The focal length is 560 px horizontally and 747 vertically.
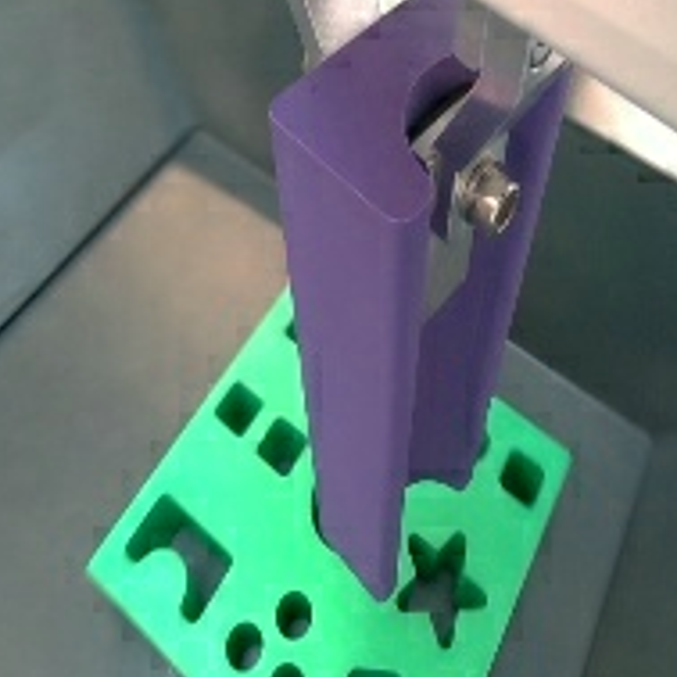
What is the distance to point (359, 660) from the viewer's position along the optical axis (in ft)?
1.061

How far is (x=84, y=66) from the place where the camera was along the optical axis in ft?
1.742

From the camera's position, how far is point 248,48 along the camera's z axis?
1.658 ft

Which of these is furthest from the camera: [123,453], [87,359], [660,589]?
[87,359]

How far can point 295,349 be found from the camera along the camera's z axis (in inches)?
16.44

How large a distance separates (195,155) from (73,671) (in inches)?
14.48

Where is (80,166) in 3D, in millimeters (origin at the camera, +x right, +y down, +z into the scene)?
(-236, -118, 526)

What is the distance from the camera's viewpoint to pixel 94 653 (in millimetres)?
376

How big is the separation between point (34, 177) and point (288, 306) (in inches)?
9.99

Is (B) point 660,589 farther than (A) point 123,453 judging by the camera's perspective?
No

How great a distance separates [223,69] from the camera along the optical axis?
1.757 feet

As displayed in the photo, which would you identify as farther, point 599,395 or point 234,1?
point 234,1

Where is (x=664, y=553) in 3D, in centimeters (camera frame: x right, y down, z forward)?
(22.3, 11.1, 36.6)

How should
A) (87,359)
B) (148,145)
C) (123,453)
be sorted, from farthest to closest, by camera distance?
(148,145) > (87,359) > (123,453)

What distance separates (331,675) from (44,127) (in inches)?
16.88

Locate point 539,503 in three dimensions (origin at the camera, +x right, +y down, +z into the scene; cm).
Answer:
(13.3, 8.2, 36.2)

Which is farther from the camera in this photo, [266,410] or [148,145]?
[148,145]

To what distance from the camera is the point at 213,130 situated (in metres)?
0.583

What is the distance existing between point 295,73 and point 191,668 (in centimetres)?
35.9

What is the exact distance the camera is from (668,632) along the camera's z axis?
0.333 meters

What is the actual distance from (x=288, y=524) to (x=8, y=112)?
1.210ft

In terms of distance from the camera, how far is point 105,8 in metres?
0.542

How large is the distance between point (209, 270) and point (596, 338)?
33.3cm
